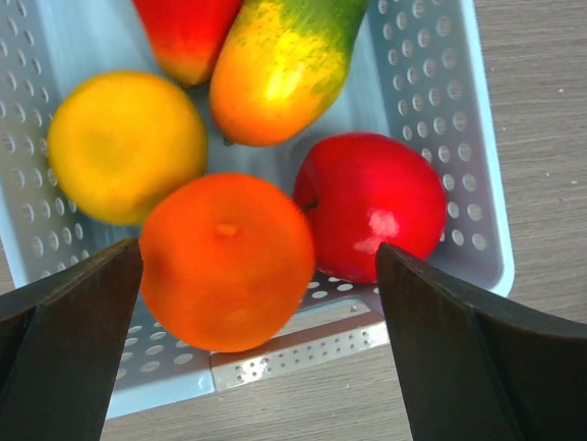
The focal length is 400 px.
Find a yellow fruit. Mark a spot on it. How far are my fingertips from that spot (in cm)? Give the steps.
Where the fingertips would meet: at (257, 248), depth ~ 14.9 cm
Yellow fruit: at (126, 146), depth ~ 17.8 cm
Ahead = object depth - fingertip depth = 17.8 - 14.9 = 2.9 cm
Right of the fingertips ~ -5.9 cm
Down from the fingertips ~ -4.2 cm
Straight-line distance = sqrt(ahead**2 + right**2 + down**2) = sqrt(2.9**2 + (-5.9)**2 + (-4.2)**2) = 7.8 cm
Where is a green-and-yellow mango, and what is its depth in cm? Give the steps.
Position in the image: (289, 49)
Edges: (231, 29), (349, 64)
Span in pixels = sqrt((349 - 231)**2 + (64 - 29)**2) = 123 px
Physical span ~ 6.0 cm
Distance from the camera = focal length * physical span / span in pixels = 400 * 6.0 / 123 = 19.5 cm
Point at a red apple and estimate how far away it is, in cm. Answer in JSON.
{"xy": [370, 207], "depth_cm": 17.9}
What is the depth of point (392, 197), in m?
0.18
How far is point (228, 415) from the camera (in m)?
0.25
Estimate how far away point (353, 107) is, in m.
0.25
